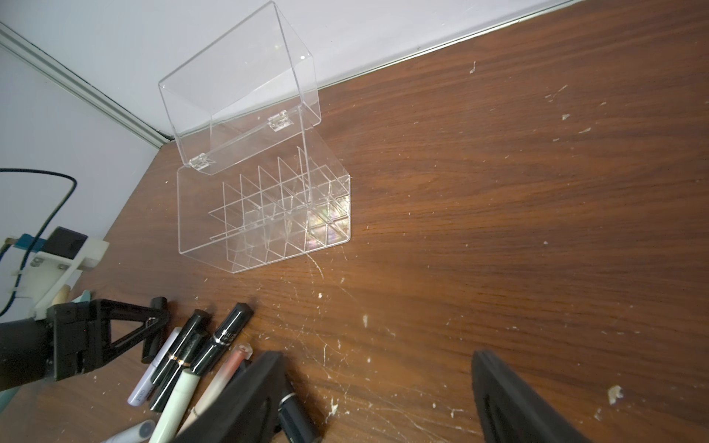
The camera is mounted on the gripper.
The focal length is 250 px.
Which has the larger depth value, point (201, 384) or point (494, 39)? point (494, 39)
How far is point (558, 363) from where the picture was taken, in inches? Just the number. 6
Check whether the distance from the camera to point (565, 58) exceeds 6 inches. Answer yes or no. Yes
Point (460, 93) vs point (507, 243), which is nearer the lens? point (507, 243)
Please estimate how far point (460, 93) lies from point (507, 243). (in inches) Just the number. 8
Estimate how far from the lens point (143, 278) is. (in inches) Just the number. 17
